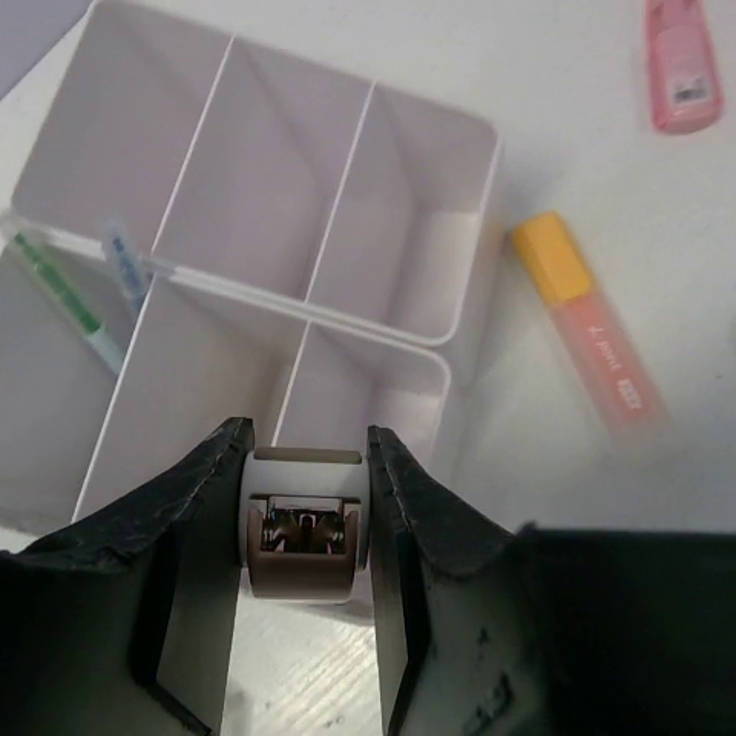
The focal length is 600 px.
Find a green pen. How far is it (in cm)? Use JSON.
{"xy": [37, 264], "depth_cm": 20.2}
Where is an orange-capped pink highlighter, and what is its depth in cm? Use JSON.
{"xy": [614, 374], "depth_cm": 24.4}
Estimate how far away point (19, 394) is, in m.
0.213
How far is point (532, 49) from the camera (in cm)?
30.8
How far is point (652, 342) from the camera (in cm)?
25.5
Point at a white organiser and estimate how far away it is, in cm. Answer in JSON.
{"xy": [310, 206], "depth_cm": 30.1}
